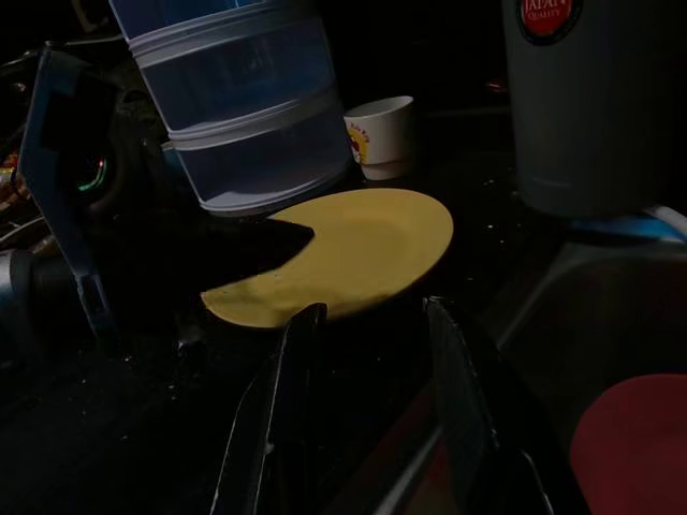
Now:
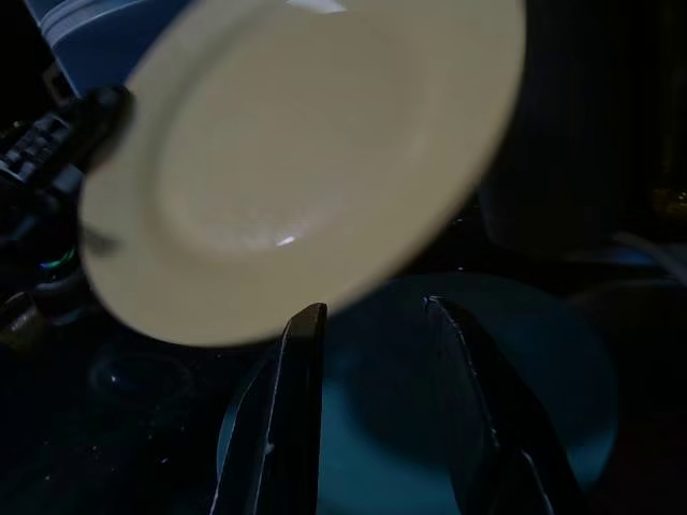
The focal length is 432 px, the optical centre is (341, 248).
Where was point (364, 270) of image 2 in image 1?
moved
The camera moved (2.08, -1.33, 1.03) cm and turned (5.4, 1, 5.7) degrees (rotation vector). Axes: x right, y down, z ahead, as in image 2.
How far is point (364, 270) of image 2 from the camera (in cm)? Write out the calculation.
Match in image 1: it moved, so can't triangulate
Estimated depth ≈ 14.7 cm
